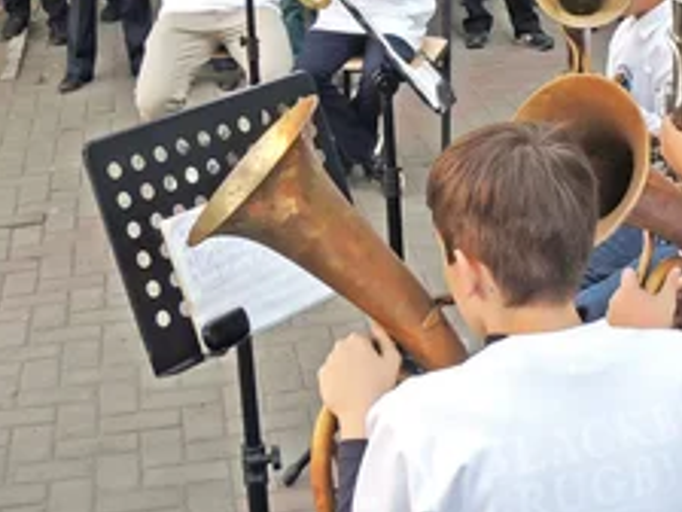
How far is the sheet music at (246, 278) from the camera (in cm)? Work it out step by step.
Opposite edges: (161, 223), (304, 312)
Physical size: about 32.2 cm
Size in the image = sqrt((304 - 161)^2 + (312 - 223)^2) = 168 px
Focal length: about 1670 px
Depth = focal length * physical size / size in the image = 1670 * 32.2 / 168 = 320.1 cm
